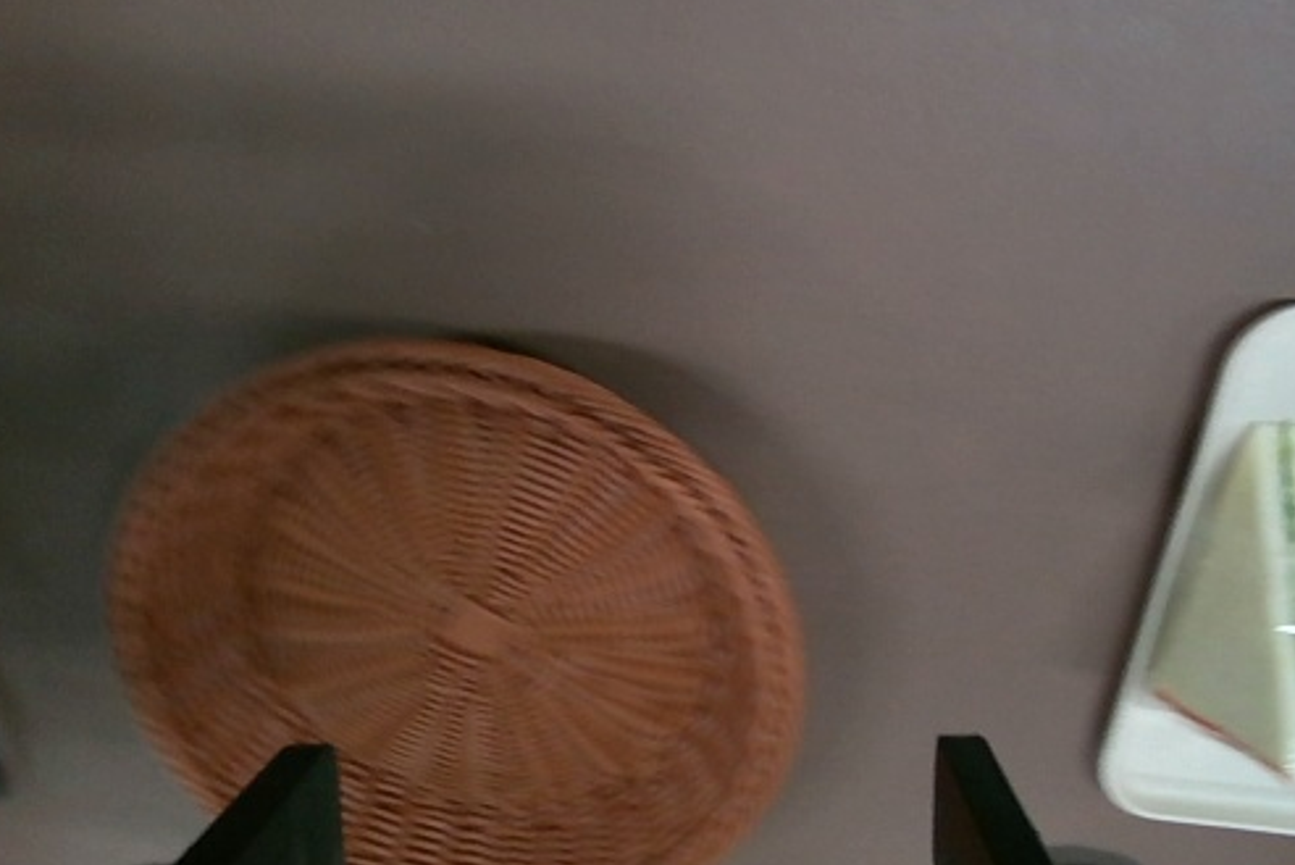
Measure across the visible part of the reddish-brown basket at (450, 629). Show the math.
True span ≈ 28.8 cm
Edge pixels: (168, 444), (753, 822)
Apparent span = √((753 - 168)² + (822 - 444)²) = 696 px
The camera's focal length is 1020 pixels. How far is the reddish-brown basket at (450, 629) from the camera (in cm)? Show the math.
Distance from the camera = focal length × true span / apparent span = 1020 × 28.8 / 696 = 42.2 cm
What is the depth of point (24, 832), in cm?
53.7
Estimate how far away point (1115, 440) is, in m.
0.443
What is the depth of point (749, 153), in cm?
40.1
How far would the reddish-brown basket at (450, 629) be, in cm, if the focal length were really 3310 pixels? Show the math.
Distance from the camera = focal length × true span / apparent span = 3310 × 28.8 / 696 = 137.0 cm
